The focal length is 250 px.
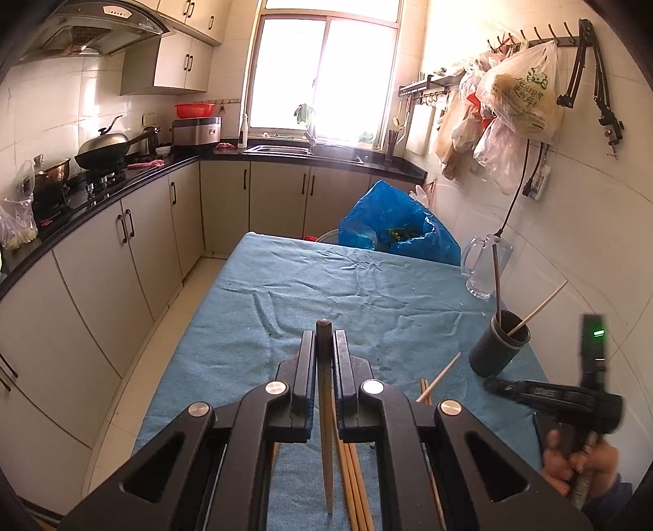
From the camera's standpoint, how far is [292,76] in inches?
61.34

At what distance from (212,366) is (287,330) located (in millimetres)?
135

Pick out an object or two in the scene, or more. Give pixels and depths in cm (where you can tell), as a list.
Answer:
- blue cloth (327, 294): 48.7 cm
- dark cup (499, 347): 31.9 cm
- blue plastic bag (396, 233): 93.3 cm
- glass mug (484, 266)
- wooden chopstick (327, 425)
- counter (148, 174): 89.3 cm

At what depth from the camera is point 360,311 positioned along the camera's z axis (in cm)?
45.9

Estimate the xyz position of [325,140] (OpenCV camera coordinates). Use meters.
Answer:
(0.008, -1.077, 1.836)

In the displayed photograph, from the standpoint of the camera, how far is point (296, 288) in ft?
1.603

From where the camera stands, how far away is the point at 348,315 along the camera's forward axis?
17.61 inches

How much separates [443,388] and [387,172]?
4.460ft

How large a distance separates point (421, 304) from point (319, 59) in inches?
80.09

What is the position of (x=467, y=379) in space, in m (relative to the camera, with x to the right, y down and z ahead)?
(0.244, 0.181, 0.349)

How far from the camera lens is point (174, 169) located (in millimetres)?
1088

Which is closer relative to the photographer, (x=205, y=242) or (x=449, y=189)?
(x=449, y=189)

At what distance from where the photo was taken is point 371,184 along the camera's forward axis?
57.36 inches

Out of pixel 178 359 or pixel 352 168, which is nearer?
pixel 178 359

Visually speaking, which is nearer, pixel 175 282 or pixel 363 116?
pixel 175 282

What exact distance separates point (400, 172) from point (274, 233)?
0.913m

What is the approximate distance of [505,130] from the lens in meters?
0.546

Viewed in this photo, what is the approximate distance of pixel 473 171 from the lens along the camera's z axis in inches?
34.23
